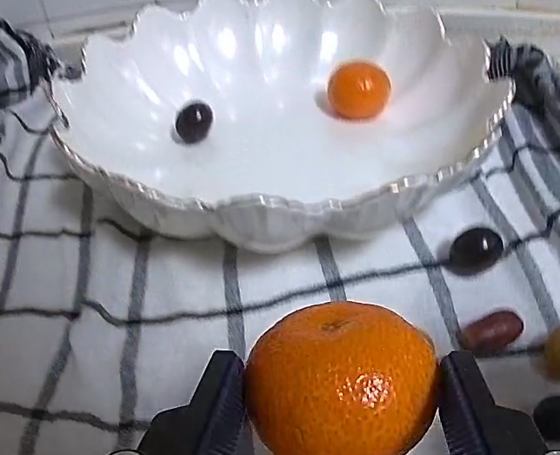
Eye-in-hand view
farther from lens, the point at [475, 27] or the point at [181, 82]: The point at [475, 27].
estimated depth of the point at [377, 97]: 36.3 centimeters.
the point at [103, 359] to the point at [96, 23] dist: 33.0 centimeters.
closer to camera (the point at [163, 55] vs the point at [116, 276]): The point at [116, 276].
